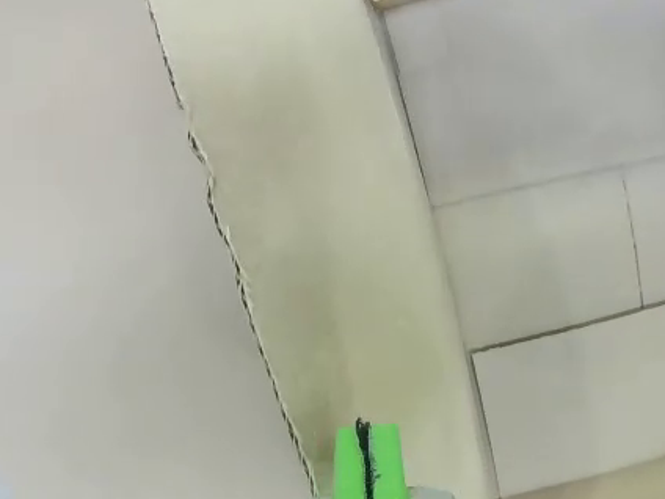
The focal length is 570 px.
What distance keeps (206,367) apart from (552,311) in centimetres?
24.5

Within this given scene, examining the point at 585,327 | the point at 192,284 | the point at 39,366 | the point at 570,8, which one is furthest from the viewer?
the point at 39,366

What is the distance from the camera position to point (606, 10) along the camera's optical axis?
30.3 centimetres

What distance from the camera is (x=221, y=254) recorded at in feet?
1.24

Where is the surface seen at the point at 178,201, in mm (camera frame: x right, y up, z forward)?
(-104, 33, 376)

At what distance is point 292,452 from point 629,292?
0.27 m

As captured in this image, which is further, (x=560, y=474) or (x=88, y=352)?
(x=88, y=352)

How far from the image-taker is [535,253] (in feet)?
1.13

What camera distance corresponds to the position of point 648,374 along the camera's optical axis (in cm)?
34.6

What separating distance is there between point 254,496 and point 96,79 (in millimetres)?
339

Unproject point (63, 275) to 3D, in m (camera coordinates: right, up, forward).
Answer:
(-0.207, -0.018, 0.405)

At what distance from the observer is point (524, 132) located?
1.079 ft

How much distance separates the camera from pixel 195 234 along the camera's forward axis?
1.243ft

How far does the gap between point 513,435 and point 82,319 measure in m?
0.33

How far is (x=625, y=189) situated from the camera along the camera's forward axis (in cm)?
32.5

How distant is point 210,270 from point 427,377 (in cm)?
20.6

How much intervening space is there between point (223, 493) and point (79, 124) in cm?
30.7

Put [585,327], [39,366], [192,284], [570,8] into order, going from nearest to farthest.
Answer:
1. [570,8]
2. [585,327]
3. [192,284]
4. [39,366]

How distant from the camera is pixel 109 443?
0.43m

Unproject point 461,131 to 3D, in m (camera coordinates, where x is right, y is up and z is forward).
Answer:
(0.078, 0.072, 0.335)

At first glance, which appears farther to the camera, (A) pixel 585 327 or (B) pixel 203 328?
(B) pixel 203 328

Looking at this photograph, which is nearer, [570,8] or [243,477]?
[570,8]

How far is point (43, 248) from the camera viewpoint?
0.40 meters
